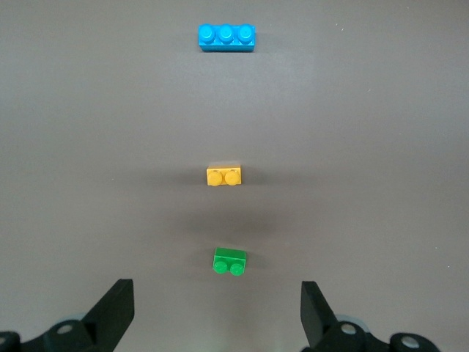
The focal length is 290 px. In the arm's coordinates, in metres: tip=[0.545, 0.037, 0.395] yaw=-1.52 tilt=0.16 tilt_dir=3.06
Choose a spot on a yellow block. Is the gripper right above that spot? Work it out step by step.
Yellow block: at (225, 174)
Spot straight below the gripper: (235, 160)
Offset right in the image ≈ -0.018 m
Offset up in the image ≈ -0.017 m
Image right, in the arm's axes = (cos(yaw), sin(yaw)) = (cos(-1.52), sin(-1.52)) = (0.051, -0.999)
Image up, in the arm's axes = (-sin(yaw), cos(yaw)) = (0.999, 0.051)
Move = offset right × image right + offset up × image up = -0.018 × (0.051, -0.999) + (-0.017) × (0.999, 0.051) = (-0.018, 0.017) m
Target = tip + move = (0.545, 0.037) + (-0.018, 0.017) = (0.527, 0.054) m
Length of the move = √((-0.018)² + 0.017²) = 0.025 m
Lined up (within 0.02 m)? 0.025 ≥ 0.02, so no
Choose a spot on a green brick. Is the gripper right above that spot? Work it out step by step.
Green brick: at (229, 259)
Spot straight below the gripper: (235, 160)
Offset right in the image ≈ -0.017 m
Offset up in the image ≈ -0.187 m
Image right, in the arm's axes = (cos(yaw), sin(yaw)) = (cos(-1.52), sin(-1.52)) = (0.051, -0.999)
Image up, in the arm's axes = (-sin(yaw), cos(yaw)) = (0.999, 0.051)
Move = offset right × image right + offset up × image up = -0.017 × (0.051, -0.999) + (-0.187) × (0.999, 0.051) = (-0.188, 0.007) m
Target = tip + move = (0.545, 0.037) + (-0.188, 0.007) = (0.357, 0.044) m
Length of the move = √((-0.188)² + 0.007²) = 0.188 m
Lined up (within 0.02 m)? 0.188 ≥ 0.02, so no
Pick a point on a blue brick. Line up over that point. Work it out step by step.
Blue brick: at (223, 37)
Spot straight below the gripper: (235, 160)
Offset right in the image ≈ -0.012 m
Offset up in the image ≈ 0.211 m
Image right, in the arm's axes = (cos(yaw), sin(yaw)) = (cos(-1.52), sin(-1.52)) = (0.051, -0.999)
Image up, in the arm's axes = (-sin(yaw), cos(yaw)) = (0.999, 0.051)
Move = offset right × image right + offset up × image up = -0.012 × (0.051, -0.999) + 0.211 × (0.999, 0.051) = (0.210, 0.023) m
Target = tip + move = (0.545, 0.037) + (0.210, 0.023) = (0.755, 0.060) m
Length of the move = √(0.210² + 0.023²) = 0.211 m
Lined up to begin with (within 0.02 m)? 0.211 ≥ 0.02, so no
